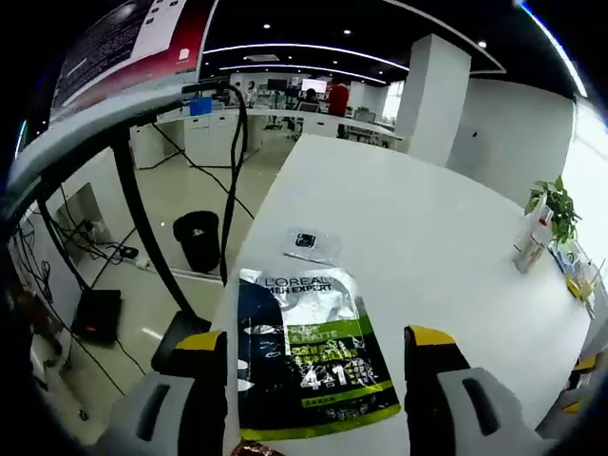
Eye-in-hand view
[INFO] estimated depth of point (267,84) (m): 4.36
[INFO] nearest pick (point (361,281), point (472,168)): point (361,281)
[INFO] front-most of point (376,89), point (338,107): point (338,107)
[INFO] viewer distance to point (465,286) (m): 0.22
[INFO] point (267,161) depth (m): 2.70
